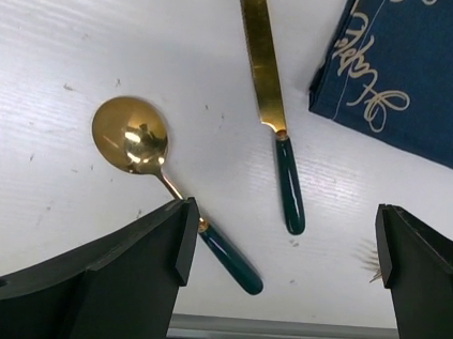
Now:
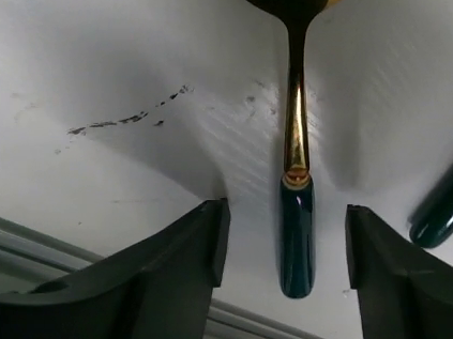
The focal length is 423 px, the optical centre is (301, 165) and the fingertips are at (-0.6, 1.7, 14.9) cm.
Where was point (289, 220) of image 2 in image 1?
[215, 247]
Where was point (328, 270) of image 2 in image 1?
[272, 268]
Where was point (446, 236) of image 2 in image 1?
[303, 219]
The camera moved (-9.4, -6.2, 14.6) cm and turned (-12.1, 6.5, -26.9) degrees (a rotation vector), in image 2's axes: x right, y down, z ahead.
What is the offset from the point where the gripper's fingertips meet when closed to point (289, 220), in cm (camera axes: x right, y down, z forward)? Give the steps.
Same point in image 1: (215, 247)
Lens distortion: small
Without the rotation = (215, 247) rotated by (12.1, -6.5, 26.9) degrees = (158, 101)
Disparity in x = 158 − 289 = -131 px
Pixels from centre = 158 − 301 = -143 px
Depth = (focal length × move right − pixels from centre × move ahead) / disparity = (423 × (-9.4) − (-143) × 14.6) / (-131) = (-3976.2 − (-2087.8)) / (-131) = -1888.4 / (-131) = 14.4 cm
Right of the camera = (x − centre x) × depth / focal length = (289 − 301) × 14.4 / 423 = -0.4 cm
Down from the camera = (y − centre y) × depth / focal length = (220 − 165) × 14.4 / 423 = 1.9 cm
Offset = (right, down, depth) − fingertips = (-0.4, 1.9, 14.4) − (-0.6, 1.7, 14.9) = (0.2, 0.2, -0.5) cm
Between the fingers? yes
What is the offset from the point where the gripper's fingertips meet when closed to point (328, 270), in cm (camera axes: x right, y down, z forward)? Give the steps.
Same point in image 1: (272, 268)
Lens distortion: small
Without the rotation = (272, 268) rotated by (12.1, -6.5, 26.9) degrees = (203, 146)
Disparity in x = 203 − 328 = -125 px
Pixels from centre = 203 − 301 = -98 px
Depth = (focal length × move right − pixels from centre × move ahead) / disparity = (423 × (-9.4) − (-98) × 14.6) / (-125) = (-3976.2 − (-1430.8)) / (-125) = -2545.4 / (-125) = 20.4 cm
Right of the camera = (x − centre x) × depth / focal length = (328 − 301) × 20.4 / 423 = 1.3 cm
Down from the camera = (y − centre y) × depth / focal length = (270 − 165) × 20.4 / 423 = 5.1 cm
Offset = (right, down, depth) − fingertips = (1.3, 5.1, 20.4) − (-0.6, 1.7, 14.9) = (1.9, 3.4, 5.5) cm
Between the fingers? no
